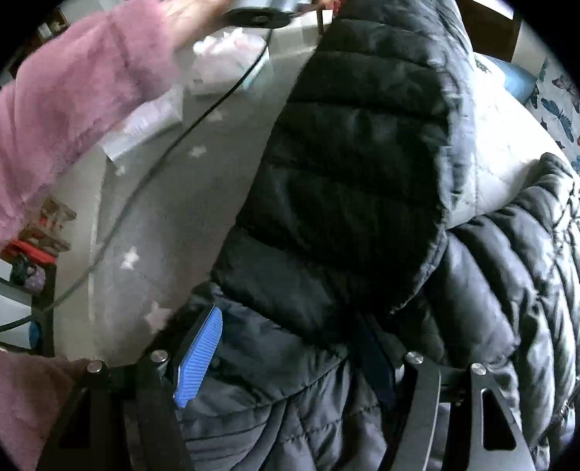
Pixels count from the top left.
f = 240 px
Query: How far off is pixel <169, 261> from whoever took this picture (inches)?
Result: 7.0 in
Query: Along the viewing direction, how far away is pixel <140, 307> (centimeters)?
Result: 16.5 cm
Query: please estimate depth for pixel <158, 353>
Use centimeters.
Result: 6.5 cm
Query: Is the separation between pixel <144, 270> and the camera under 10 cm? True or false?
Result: False
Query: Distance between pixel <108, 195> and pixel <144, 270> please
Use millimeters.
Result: 134 mm
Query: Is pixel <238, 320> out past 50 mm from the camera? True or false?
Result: True
